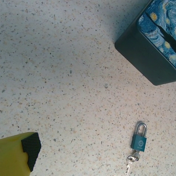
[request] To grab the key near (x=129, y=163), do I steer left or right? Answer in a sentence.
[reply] To grasp the key near (x=129, y=163), the jaws have to slide right.
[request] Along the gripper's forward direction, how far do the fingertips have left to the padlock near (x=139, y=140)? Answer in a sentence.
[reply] The remaining forward travel before the fingers are even with the padlock near (x=139, y=140) is 4.4 inches.
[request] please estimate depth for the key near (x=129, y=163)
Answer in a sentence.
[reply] In this image, the depth of the key near (x=129, y=163) is roughly 9.7 inches.
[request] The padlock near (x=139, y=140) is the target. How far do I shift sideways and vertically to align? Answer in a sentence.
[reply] Centering the claw on the padlock near (x=139, y=140) means moving it 2.1 inches to the right and 4.8 inches down.
